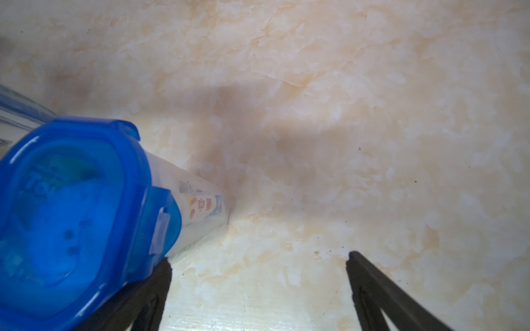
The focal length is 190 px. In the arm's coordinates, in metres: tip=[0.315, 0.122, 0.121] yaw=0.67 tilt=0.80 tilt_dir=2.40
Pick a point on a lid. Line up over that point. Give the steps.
Lid: pixel (72, 218)
Going straight down, the gripper lands at: (276, 245)
Offset right in the image ≈ -0.081 m
Offset up in the image ≈ 0.021 m
Image right, in the arm's axes = (cos(yaw), sin(yaw)) = (cos(0.67), sin(0.67)) = (0.784, 0.621)
Image up, in the arm's axes = (-sin(yaw), cos(yaw)) = (-0.621, 0.784)
Move = offset right · image right + offset up · image up = -0.081 · (0.784, 0.621) + 0.021 · (-0.621, 0.784) = (-0.077, -0.034) m
Target = tip + move = (0.315, 0.122) + (-0.077, -0.034) = (0.238, 0.088) m
Distance to move = √((-0.077)² + (-0.034)²) = 0.084 m
Lined up already (within 0.02 m)? 0.084 ≥ 0.02, so no
